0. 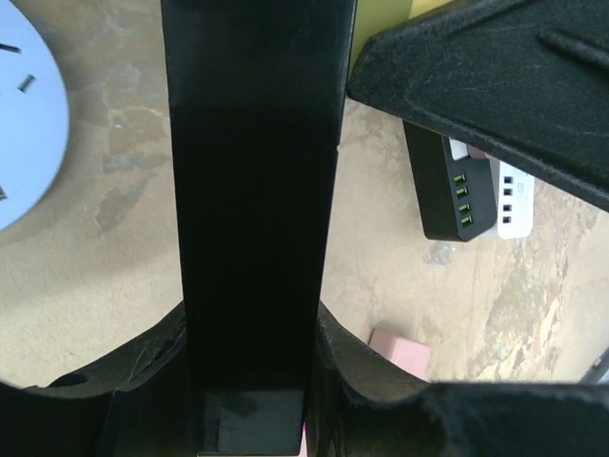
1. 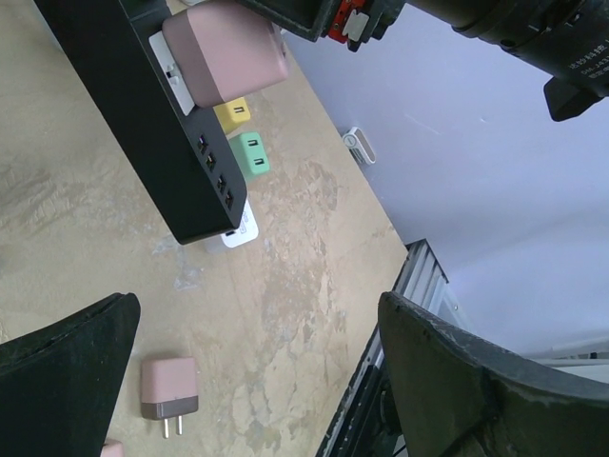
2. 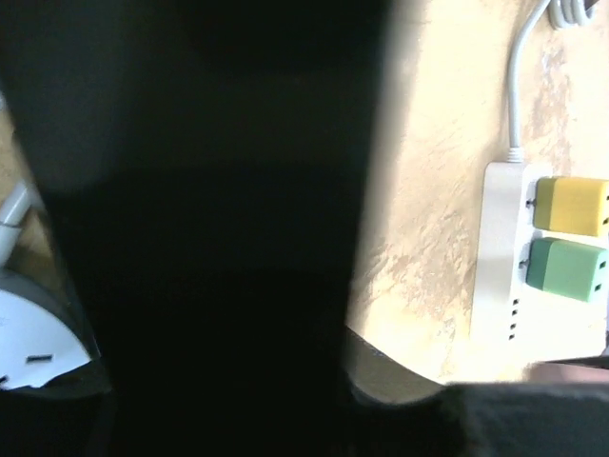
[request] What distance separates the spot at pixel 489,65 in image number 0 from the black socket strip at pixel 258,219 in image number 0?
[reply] 5.6 centimeters.
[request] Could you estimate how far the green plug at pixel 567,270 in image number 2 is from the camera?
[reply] 32.5 centimeters.
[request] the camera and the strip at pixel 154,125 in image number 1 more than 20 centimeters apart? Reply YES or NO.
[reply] NO.
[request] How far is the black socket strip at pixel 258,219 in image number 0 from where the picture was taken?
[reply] 8.6 centimeters.
